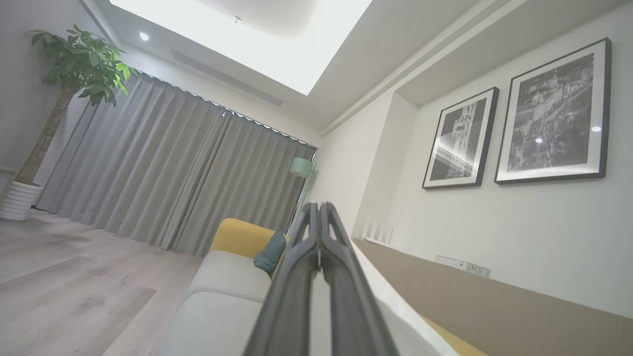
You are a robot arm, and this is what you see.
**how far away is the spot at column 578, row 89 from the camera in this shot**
Roughly 94.4 cm from the viewpoint.

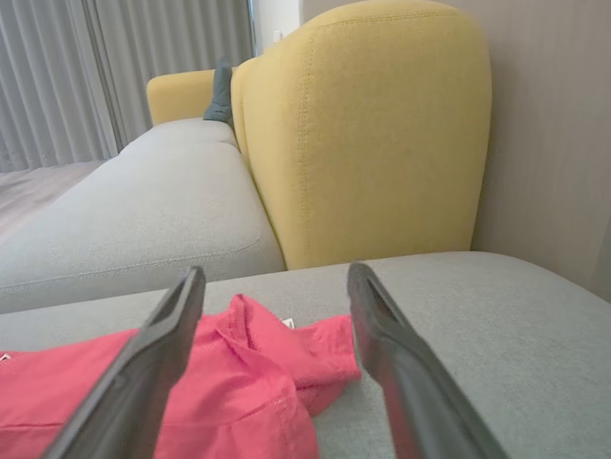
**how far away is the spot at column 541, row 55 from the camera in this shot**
Roughly 48.2 cm from the viewpoint.

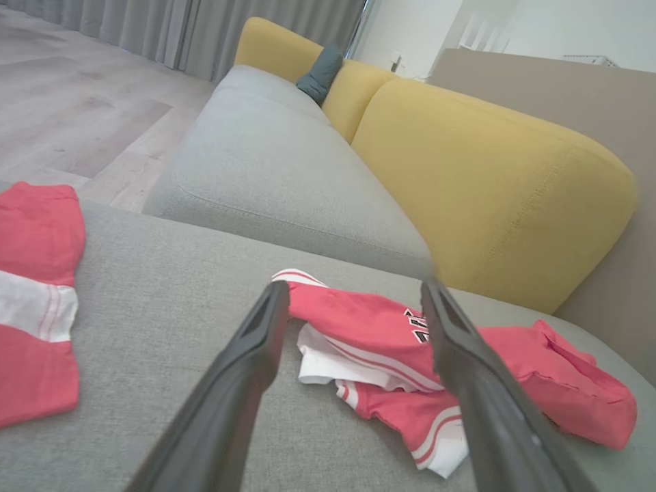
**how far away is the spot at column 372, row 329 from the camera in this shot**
Roughly 26.2 cm from the viewpoint.

